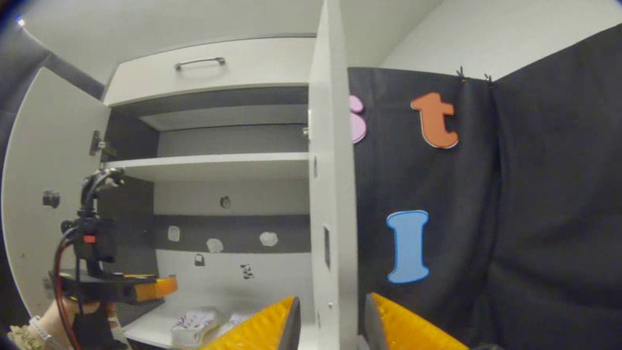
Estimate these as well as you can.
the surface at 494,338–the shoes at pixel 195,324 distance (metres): 1.02
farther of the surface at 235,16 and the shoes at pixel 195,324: surface at 235,16
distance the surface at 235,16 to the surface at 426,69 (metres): 1.47
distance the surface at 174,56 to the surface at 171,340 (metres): 0.73
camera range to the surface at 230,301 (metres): 0.64
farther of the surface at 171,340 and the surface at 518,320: surface at 518,320
